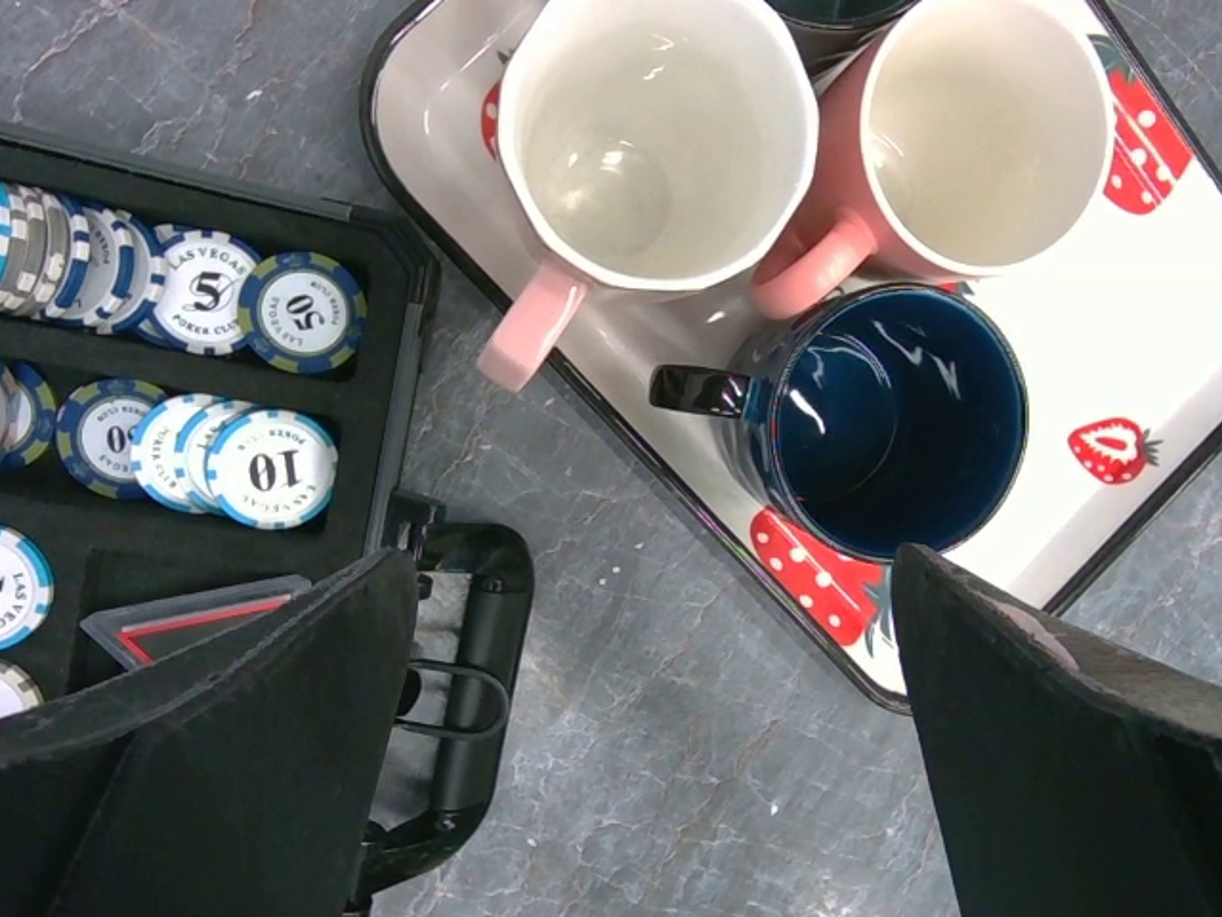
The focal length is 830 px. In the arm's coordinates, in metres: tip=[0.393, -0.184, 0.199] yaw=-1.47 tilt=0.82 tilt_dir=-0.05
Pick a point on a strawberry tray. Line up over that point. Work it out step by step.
Strawberry tray: pixel (1144, 316)
Spot straight below the gripper: (583, 473)
Error right in the image ~ 0.252 m
Error up in the image ~ 0.065 m
Image right, in the arm's axes = (cos(yaw), sin(yaw)) = (cos(-1.47), sin(-1.47)) = (0.101, -0.995)
Image up, in the arm's axes = (-sin(yaw), cos(yaw)) = (0.995, 0.101)
Move = error right * image right + error up * image up = 0.252 * (0.101, -0.995) + 0.065 * (0.995, 0.101) = (0.090, -0.244) m
New position = tip + move = (0.393, -0.184) + (0.090, -0.244) = (0.483, -0.428) m
Length of the move = sqrt(0.090**2 + (-0.244)**2) = 0.260 m
Lined up to begin with (within 0.02 m)? 0.260 >= 0.02, so no
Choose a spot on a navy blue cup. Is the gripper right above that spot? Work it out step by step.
Navy blue cup: pixel (869, 392)
Spot straight below the gripper: (583, 473)
Error right in the image ~ 0.109 m
Error up in the image ~ 0.032 m
Image right, in the arm's axes = (cos(yaw), sin(yaw)) = (cos(-1.47), sin(-1.47)) = (0.101, -0.995)
Image up, in the arm's axes = (-sin(yaw), cos(yaw)) = (0.995, 0.101)
Move = error right * image right + error up * image up = 0.109 * (0.101, -0.995) + 0.032 * (0.995, 0.101) = (0.043, -0.105) m
New position = tip + move = (0.393, -0.184) + (0.043, -0.105) = (0.436, -0.289) m
Length of the move = sqrt(0.043**2 + (-0.105)**2) = 0.113 m
Lined up (within 0.02 m)? 0.113 >= 0.02, so no
